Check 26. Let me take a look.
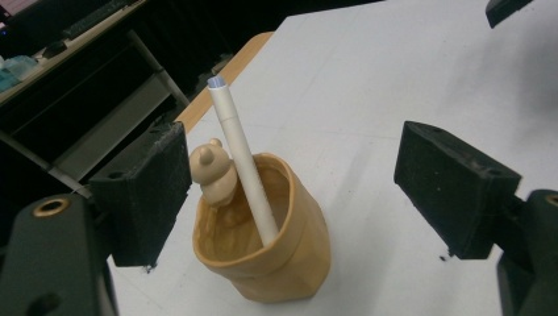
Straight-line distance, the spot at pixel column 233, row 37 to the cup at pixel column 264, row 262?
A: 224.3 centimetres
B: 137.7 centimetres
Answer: B
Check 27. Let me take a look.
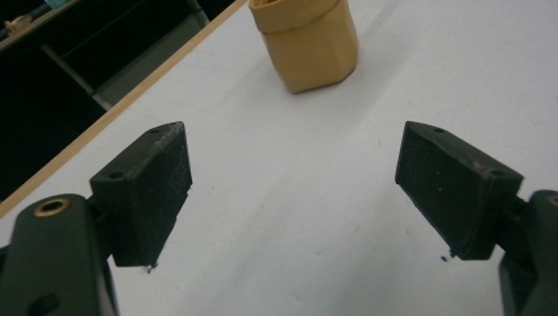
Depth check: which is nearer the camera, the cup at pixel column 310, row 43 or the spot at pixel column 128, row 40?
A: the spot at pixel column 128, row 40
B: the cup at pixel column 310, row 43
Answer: B
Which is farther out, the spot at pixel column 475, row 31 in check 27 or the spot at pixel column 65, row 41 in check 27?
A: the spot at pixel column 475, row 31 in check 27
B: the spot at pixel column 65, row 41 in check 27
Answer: B
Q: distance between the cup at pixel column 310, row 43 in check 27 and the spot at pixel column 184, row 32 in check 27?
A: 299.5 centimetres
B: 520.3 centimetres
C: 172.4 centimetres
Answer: C
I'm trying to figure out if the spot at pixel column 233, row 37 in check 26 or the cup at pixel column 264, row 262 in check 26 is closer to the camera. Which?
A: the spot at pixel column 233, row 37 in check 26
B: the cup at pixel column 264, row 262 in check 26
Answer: B
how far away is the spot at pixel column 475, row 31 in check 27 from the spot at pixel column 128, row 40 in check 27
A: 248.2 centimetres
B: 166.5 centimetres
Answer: B
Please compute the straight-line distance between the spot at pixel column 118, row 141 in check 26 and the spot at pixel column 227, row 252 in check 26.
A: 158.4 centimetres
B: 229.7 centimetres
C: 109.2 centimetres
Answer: A
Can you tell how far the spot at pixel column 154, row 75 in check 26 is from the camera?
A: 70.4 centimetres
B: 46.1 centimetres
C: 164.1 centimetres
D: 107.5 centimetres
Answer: C
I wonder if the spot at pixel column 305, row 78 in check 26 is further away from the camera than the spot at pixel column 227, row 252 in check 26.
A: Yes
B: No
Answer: A
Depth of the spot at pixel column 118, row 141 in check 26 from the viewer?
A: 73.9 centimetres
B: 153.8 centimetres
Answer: B
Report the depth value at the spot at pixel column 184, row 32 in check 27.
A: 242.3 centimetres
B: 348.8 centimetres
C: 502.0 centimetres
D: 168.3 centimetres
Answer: D
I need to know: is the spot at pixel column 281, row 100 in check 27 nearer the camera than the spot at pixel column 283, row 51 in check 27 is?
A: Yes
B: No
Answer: B
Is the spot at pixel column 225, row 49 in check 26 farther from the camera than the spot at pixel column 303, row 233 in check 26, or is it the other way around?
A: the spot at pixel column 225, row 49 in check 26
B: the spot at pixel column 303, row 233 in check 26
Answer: A
